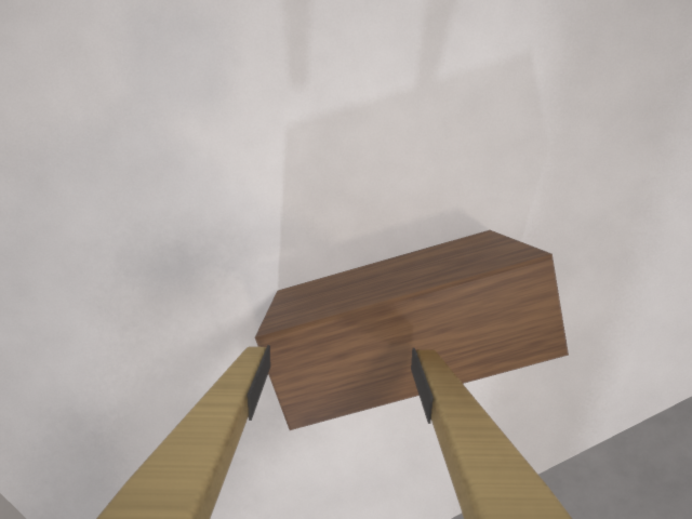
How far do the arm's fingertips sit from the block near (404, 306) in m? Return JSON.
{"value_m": 0.033}
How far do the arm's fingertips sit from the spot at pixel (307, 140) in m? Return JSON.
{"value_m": 0.117}
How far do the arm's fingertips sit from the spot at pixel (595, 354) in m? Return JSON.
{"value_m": 0.182}
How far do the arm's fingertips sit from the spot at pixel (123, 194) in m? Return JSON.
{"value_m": 0.151}
